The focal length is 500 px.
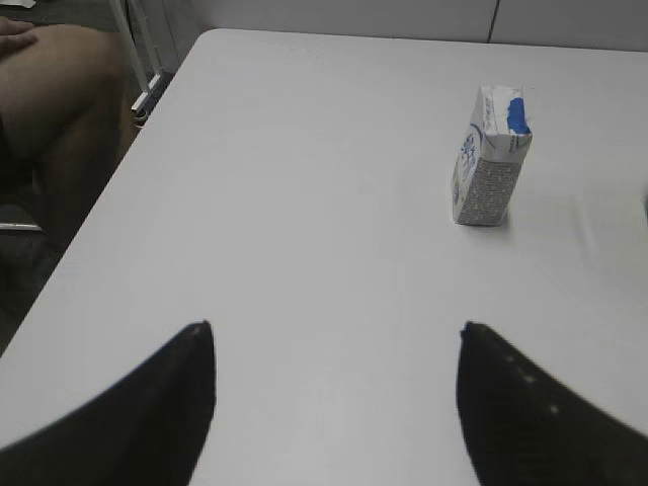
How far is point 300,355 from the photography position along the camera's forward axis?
0.369 m

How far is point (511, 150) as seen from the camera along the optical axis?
382mm

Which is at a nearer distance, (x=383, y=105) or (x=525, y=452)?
(x=525, y=452)

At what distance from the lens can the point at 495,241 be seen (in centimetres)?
44.1

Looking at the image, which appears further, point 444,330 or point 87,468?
point 444,330

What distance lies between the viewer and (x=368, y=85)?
1.972ft

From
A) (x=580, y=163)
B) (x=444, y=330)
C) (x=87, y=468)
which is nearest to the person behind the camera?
(x=87, y=468)

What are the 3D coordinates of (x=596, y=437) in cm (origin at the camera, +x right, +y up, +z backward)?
(3.9, -3.0, -7.2)

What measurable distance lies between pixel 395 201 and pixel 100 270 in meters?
0.268

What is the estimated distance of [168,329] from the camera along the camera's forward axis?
1.258ft

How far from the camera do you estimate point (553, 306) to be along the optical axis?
0.396 meters

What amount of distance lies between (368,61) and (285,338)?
404 mm

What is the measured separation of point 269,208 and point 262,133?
11.3cm

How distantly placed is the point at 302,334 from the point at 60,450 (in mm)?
315

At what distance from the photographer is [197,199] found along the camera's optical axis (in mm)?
476

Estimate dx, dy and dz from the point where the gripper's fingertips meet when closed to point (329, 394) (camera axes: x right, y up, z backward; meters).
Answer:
(0.000, -0.084, -0.229)

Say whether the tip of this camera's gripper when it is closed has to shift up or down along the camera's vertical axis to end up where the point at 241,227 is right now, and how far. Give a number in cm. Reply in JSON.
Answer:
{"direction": "up", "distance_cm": 3.4}

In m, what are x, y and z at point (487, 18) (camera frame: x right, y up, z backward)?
(0.207, 0.272, -0.648)

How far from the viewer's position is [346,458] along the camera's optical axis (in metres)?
0.322

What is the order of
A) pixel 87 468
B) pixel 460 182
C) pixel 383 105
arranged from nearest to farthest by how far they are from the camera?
pixel 87 468, pixel 460 182, pixel 383 105

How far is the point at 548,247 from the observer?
0.436 m

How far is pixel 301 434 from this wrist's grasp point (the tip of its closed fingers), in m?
0.236

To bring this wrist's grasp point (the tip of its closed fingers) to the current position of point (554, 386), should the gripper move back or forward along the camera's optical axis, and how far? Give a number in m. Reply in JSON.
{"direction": "back", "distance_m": 0.031}

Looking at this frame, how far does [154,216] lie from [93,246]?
57 mm

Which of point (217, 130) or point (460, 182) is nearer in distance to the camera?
point (460, 182)

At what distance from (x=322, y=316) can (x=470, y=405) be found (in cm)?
28.5

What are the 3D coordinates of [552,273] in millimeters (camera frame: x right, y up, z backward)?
(188, -37, -417)
